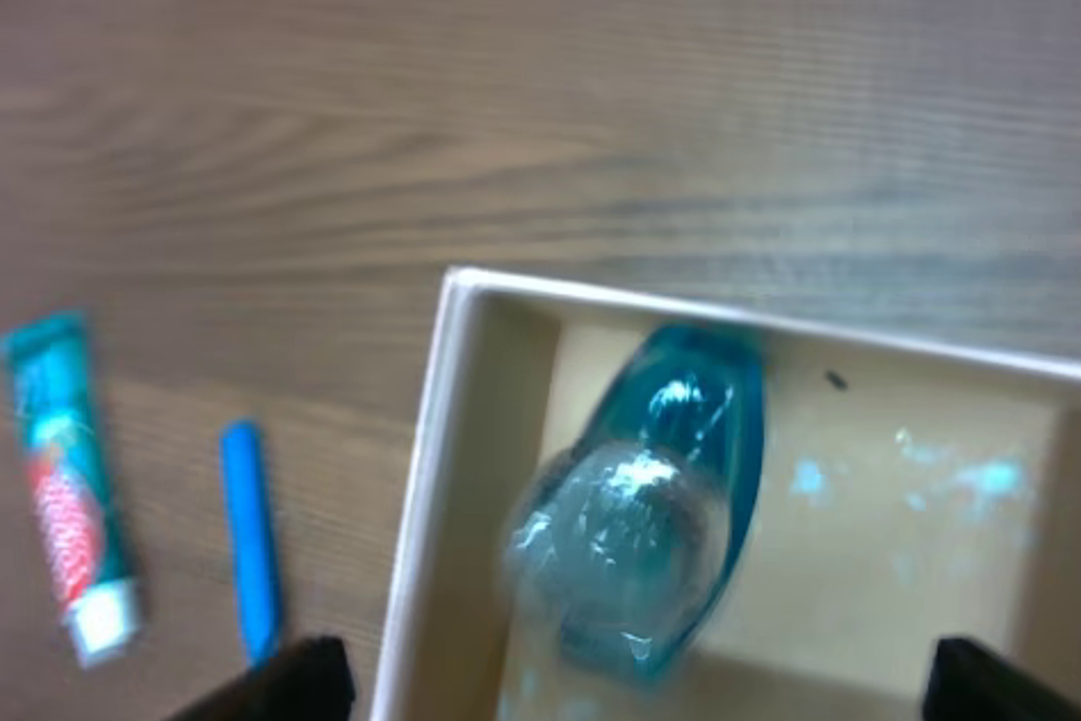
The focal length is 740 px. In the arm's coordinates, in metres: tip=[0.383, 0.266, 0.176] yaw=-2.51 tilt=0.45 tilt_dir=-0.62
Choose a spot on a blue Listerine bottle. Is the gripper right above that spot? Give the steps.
Blue Listerine bottle: at (630, 516)
Where the gripper would land: (679, 554)
Offset right in the picture ≈ -0.011 m
Offset up in the picture ≈ 0.008 m
Picture right, in the arm's axes = (cos(yaw), sin(yaw)) = (cos(-2.51), sin(-2.51)) = (-0.807, -0.590)
Picture up, in the arm's axes = (-sin(yaw), cos(yaw)) = (0.590, -0.807)
Move = offset right × picture right + offset up × picture up = -0.011 × (-0.807, -0.590) + 0.008 × (0.590, -0.807) = (0.014, 0.000) m
New position = tip + move = (0.383, 0.266) + (0.014, 0.000) = (0.397, 0.266) m
Distance to move = √(0.014² + 0.000²) = 0.014 m
Lined up (within 0.02 m)? 0.014 < 0.02, so yes
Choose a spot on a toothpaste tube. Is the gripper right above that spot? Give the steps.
Toothpaste tube: at (37, 352)
Where the gripper would land: (679, 554)
Offset right in the picture ≈ -0.289 m
Offset up in the picture ≈ 0.055 m
Picture right, in the arm's axes = (cos(yaw), sin(yaw)) = (cos(-2.51), sin(-2.51)) = (-0.807, -0.590)
Picture up, in the arm's axes = (-sin(yaw), cos(yaw)) = (0.590, -0.807)
Move = offset right × picture right + offset up × picture up = -0.289 × (-0.807, -0.590) + 0.055 × (0.590, -0.807) = (0.266, 0.126) m
New position = tip + move = (0.383, 0.266) + (0.266, 0.126) = (0.649, 0.392) m
Distance to move = √(0.266² + 0.126²) = 0.294 m
Lined up (within 0.02 m)? 0.294 ≥ 0.02, so no
